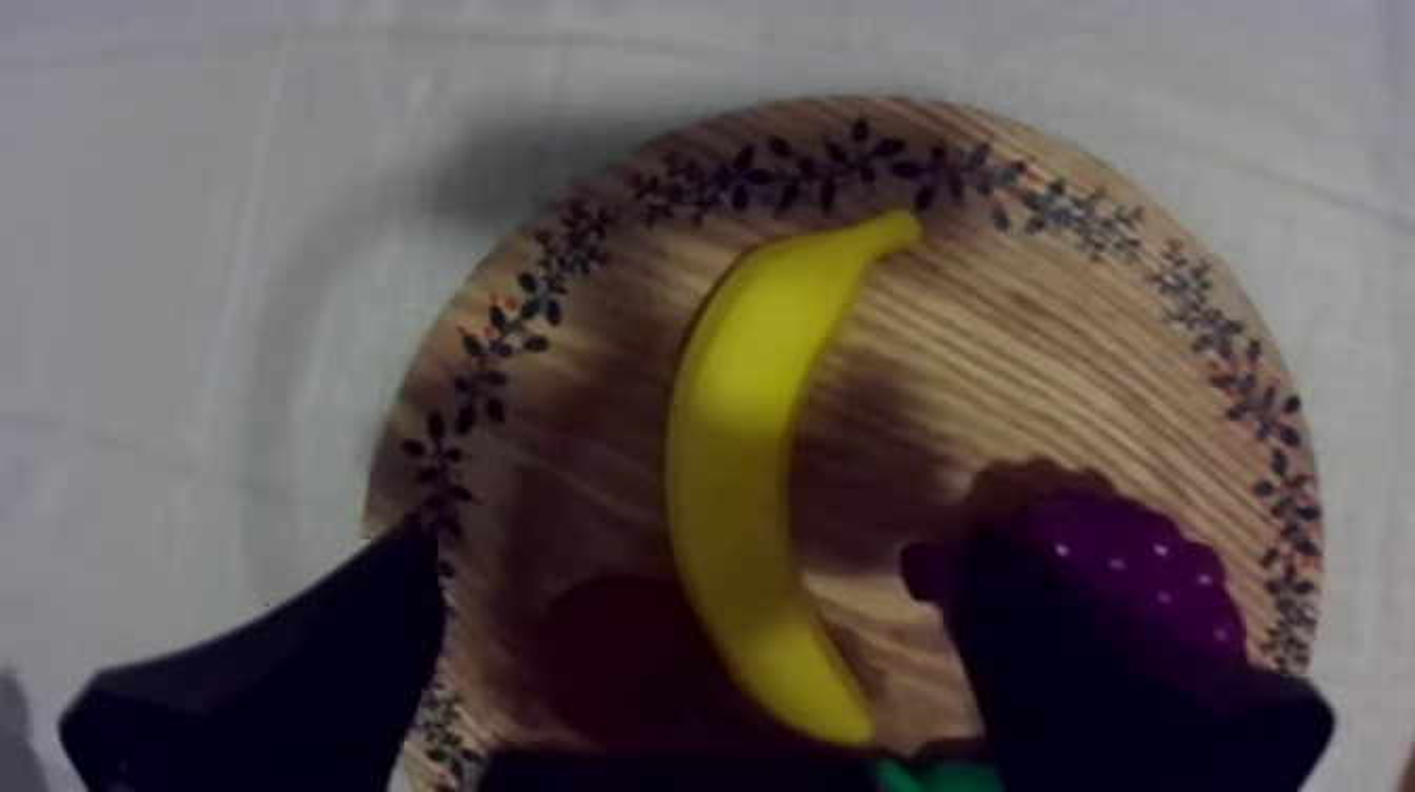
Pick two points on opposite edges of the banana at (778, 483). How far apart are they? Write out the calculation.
Actual size: about 12.5 cm
Opposite edges: (758, 706), (801, 236)
Apparent size = sqrt((801 - 758)^2 + (706 - 236)^2) = 472 px
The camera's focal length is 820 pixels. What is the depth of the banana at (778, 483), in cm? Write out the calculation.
Depth = focal length * actual size / apparent size = 820 * 12.5 / 472 = 21.7 cm
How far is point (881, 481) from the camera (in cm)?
23.2
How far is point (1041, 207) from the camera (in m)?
0.218
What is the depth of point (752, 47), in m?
0.232
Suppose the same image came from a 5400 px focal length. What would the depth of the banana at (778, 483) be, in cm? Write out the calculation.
Depth = focal length * actual size / apparent size = 5400 * 12.5 / 472 = 143.0 cm
